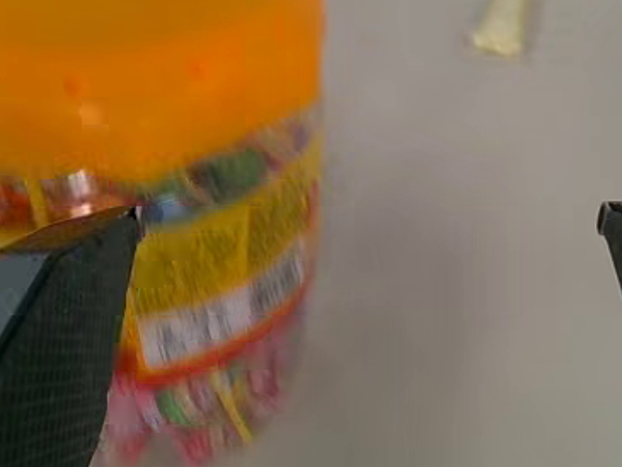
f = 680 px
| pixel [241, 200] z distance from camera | 0.194 metres |
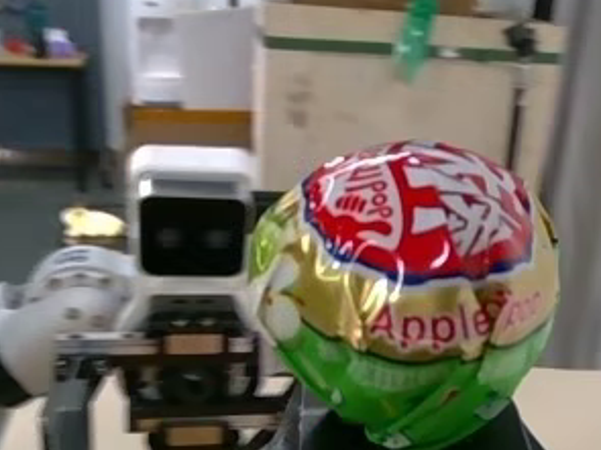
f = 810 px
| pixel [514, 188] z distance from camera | 0.071 metres |
